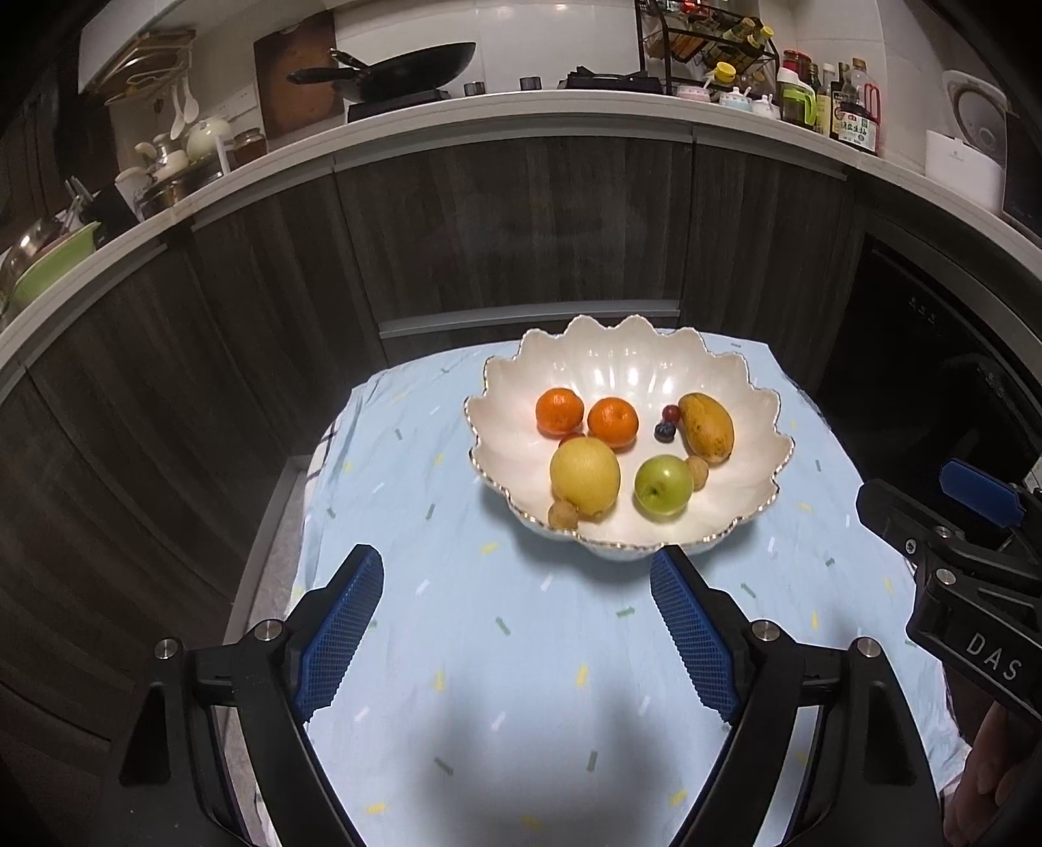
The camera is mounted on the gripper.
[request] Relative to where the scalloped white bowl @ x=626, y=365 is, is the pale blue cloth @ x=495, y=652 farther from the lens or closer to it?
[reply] Closer.
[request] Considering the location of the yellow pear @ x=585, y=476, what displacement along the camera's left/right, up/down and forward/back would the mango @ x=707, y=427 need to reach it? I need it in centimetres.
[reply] Left 11.8 centimetres, down 3.8 centimetres, back 3.4 centimetres.
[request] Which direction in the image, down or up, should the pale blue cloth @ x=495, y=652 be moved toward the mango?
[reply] Up.
